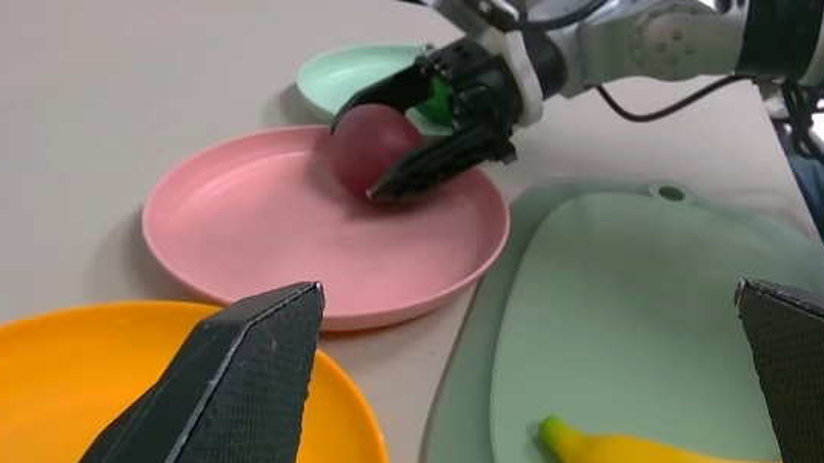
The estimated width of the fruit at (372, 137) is 5.5 centimeters.
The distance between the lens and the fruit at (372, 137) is 35.0 centimeters.
